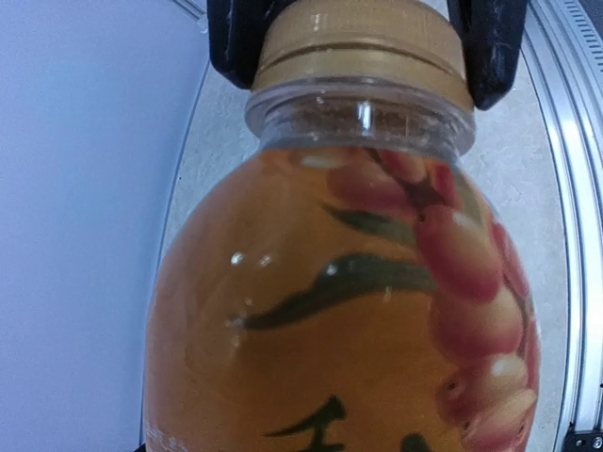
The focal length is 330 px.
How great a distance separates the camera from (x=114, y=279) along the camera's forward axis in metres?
0.606

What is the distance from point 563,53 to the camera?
29.8 cm

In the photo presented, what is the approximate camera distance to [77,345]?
0.518 m

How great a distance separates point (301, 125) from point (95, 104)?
71.7 cm

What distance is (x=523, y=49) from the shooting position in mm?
336

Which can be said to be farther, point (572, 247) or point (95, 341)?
point (95, 341)

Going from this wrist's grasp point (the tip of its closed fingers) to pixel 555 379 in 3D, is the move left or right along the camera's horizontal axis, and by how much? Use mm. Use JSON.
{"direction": "right", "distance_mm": 249}

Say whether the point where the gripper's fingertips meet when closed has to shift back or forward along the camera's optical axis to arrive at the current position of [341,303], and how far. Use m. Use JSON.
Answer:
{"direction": "back", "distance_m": 0.041}

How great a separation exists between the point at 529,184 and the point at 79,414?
834 millimetres

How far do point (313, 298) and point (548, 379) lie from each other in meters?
0.337

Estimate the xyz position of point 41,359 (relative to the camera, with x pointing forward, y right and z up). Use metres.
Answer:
(0.450, -0.484, -0.246)

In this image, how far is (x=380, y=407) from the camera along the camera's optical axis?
0.161 ft

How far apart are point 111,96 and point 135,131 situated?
0.328ft

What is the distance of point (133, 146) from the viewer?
2.175 ft

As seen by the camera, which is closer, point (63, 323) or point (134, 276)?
point (63, 323)

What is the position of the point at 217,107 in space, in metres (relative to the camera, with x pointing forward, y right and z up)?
(0.703, -0.193, 0.268)

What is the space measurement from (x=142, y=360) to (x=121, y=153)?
0.454 metres

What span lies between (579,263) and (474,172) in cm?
15.9

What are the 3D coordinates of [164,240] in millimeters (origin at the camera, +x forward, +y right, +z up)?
(679, -299, -30)

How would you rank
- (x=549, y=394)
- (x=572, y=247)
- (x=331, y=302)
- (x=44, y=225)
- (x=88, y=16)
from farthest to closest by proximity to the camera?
(x=88, y=16) > (x=44, y=225) > (x=572, y=247) > (x=549, y=394) > (x=331, y=302)

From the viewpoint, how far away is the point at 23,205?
1.496ft

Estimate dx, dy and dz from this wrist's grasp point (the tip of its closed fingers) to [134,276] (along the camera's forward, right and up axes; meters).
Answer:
(0.552, -0.361, -0.056)

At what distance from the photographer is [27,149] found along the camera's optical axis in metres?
0.463

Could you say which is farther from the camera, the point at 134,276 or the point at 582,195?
the point at 134,276

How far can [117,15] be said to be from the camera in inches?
23.96

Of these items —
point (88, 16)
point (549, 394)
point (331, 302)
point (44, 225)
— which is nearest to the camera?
point (331, 302)

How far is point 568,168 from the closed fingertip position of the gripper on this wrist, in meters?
0.363
